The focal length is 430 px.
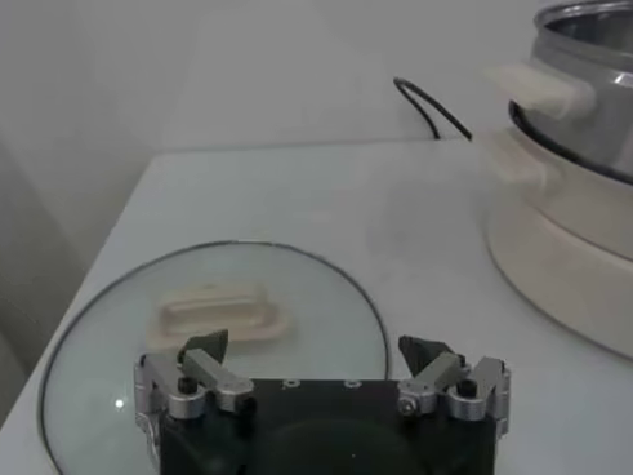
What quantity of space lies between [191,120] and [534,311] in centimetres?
51.5

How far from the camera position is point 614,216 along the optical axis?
1.019 ft

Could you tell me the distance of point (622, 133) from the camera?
28.7 centimetres

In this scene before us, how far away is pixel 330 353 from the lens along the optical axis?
0.36 m

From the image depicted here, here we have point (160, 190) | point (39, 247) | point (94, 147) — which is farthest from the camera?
point (39, 247)

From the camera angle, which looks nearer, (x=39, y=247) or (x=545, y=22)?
(x=545, y=22)

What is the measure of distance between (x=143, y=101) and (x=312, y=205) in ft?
0.99

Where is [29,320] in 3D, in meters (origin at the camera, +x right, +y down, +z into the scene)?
(-0.581, 0.168, 0.816)

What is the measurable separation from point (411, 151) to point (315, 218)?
0.23 meters

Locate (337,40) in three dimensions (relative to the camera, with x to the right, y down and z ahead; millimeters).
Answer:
(27, -271, 588)

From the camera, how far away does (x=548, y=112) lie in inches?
11.93

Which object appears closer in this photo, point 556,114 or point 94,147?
point 556,114

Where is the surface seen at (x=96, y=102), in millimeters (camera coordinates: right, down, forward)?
(-322, -196, 597)

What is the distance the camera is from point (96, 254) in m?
0.74

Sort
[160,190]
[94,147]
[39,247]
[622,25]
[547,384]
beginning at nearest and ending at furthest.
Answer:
[547,384]
[622,25]
[160,190]
[94,147]
[39,247]

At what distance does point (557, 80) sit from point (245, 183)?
38.8 cm

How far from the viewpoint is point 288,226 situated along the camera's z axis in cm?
50.5

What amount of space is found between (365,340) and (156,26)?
0.48m

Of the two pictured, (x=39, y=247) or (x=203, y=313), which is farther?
(x=39, y=247)

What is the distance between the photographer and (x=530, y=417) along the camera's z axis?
0.32 metres

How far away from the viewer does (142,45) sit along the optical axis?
1.848ft

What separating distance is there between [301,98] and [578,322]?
1.486 feet

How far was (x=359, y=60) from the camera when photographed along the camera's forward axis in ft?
1.99
